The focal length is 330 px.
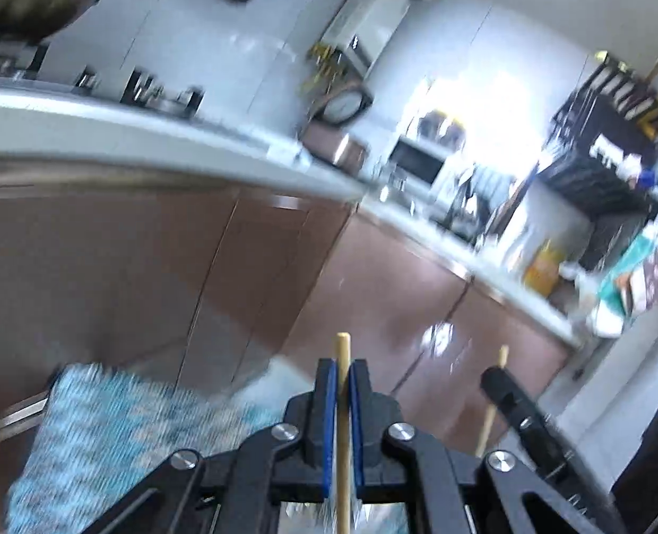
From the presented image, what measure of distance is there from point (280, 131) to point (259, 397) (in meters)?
1.148

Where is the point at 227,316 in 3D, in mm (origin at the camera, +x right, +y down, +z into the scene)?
(-233, 112, 714)

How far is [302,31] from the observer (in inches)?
42.68

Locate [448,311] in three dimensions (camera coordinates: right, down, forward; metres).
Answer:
(0.387, 0.143, 0.999)

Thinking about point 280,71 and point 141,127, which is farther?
point 280,71

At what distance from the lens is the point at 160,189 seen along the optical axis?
1.185ft

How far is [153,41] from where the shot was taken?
64.2 cm

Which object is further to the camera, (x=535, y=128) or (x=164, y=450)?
(x=535, y=128)

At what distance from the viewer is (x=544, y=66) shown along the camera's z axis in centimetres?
118.9

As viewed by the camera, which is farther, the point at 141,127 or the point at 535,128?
the point at 535,128

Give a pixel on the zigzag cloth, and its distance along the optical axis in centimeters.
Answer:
[99,435], 29.0 centimeters

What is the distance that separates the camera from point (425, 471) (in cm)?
6.1

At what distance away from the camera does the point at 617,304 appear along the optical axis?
1.987 ft

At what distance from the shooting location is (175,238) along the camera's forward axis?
1.433 feet

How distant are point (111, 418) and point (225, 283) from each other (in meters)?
0.362

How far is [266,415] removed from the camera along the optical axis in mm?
468

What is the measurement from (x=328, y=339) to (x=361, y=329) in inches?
5.32

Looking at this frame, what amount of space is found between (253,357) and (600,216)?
5.090 ft
